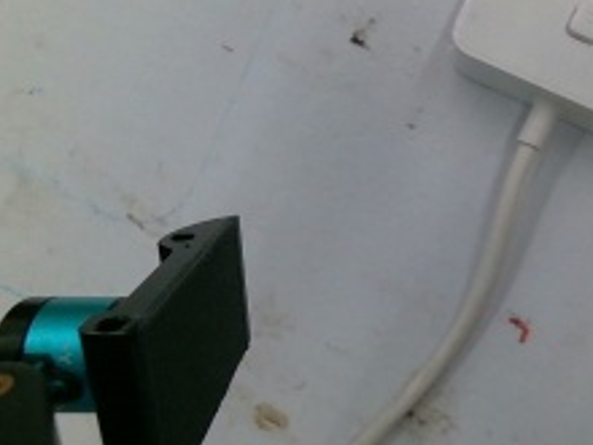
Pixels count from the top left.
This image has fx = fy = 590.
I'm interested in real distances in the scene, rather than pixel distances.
Estimate the distance that separates the spot at pixel (x=359, y=295) and the spot at pixel (x=71, y=279).
0.134 m
How far is the spot at pixel (x=71, y=279) from me, looking through this camera?
0.284 m
Range to the spot at pixel (x=359, y=295)?
0.241 m
Based on this photo, what's the distance between the spot at pixel (x=451, y=217) and the spot at pixel (x=408, y=157)?
0.030 m
Please determine how far apart the spot at pixel (x=130, y=171) and the spot at pixel (x=41, y=244) are.
0.055 m
what depth is the spot at pixel (x=451, y=217) at
0.230 m
